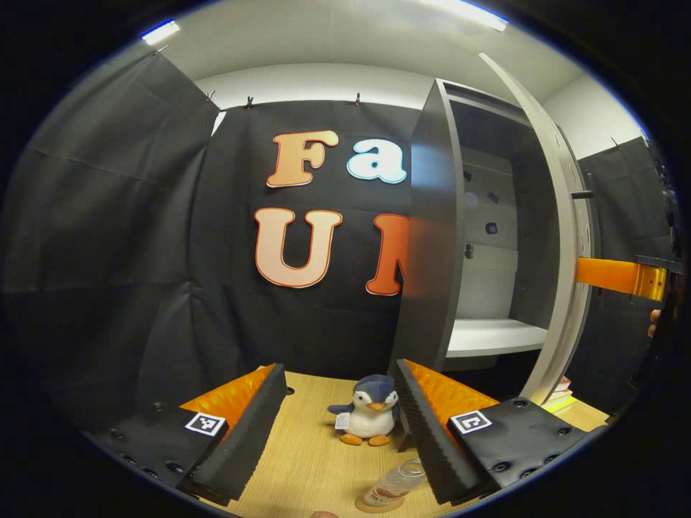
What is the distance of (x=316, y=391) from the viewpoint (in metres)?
0.636

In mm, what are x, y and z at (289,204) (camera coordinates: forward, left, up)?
(826, 208, 233)

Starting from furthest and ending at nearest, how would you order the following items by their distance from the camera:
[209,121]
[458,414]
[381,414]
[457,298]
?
[209,121]
[381,414]
[457,298]
[458,414]

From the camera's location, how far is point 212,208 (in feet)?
2.597

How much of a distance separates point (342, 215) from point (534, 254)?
655mm

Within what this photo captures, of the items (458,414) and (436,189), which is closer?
(458,414)

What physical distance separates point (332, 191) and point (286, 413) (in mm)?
841

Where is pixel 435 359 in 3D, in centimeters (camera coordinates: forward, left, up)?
(31.6, -14.5, -18.1)

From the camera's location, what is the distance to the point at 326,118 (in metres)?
0.865

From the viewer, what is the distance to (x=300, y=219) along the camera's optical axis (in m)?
0.811

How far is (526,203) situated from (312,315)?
84.9 cm

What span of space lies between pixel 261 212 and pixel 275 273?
0.265 meters

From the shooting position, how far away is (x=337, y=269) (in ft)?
2.592

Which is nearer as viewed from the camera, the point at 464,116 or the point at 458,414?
the point at 458,414

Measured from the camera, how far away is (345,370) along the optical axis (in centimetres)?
78.0

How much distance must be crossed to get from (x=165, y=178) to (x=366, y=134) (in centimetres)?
82.9

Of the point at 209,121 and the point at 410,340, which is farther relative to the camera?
the point at 209,121

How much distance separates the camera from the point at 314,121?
34.05 inches

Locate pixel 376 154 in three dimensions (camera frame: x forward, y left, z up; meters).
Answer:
(0.839, -0.127, 0.481)

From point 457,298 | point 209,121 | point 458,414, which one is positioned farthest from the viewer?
point 209,121

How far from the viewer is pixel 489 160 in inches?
24.35

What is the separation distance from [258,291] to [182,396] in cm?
60.2

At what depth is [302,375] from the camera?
737 mm
